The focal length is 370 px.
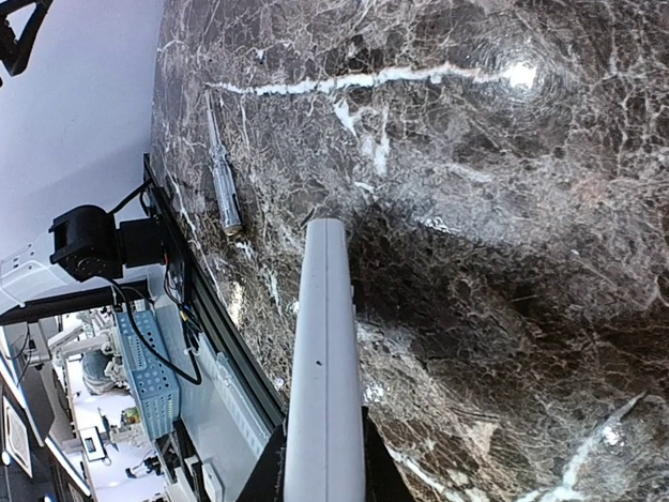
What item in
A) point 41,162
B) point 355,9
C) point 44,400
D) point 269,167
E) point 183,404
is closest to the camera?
point 355,9

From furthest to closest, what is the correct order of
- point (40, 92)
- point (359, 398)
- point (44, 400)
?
1. point (44, 400)
2. point (40, 92)
3. point (359, 398)

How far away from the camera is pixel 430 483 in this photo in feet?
0.471

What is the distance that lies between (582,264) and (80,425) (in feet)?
12.657

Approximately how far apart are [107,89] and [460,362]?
1.972ft

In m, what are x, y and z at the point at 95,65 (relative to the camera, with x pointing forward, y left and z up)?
(0.428, 0.362, 0.284)

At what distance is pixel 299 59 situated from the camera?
175mm

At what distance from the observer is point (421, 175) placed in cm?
12.8

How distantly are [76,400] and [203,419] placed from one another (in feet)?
11.424

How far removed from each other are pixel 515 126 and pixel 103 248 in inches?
16.57

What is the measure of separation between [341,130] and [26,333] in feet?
3.081

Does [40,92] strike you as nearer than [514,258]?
No

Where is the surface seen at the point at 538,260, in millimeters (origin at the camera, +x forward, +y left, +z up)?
(98, -61, -3)

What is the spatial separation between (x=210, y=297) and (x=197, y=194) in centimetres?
10.3

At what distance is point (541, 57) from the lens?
8.4 centimetres

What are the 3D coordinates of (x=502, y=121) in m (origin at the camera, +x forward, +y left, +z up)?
(0.099, -0.051, 0.039)

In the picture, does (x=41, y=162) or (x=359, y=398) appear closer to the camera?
(x=359, y=398)

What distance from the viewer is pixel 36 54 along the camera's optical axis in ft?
1.182

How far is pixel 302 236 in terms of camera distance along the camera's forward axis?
198 mm

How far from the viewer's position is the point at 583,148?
0.265 feet

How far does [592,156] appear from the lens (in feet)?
0.260

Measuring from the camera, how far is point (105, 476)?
8.198ft
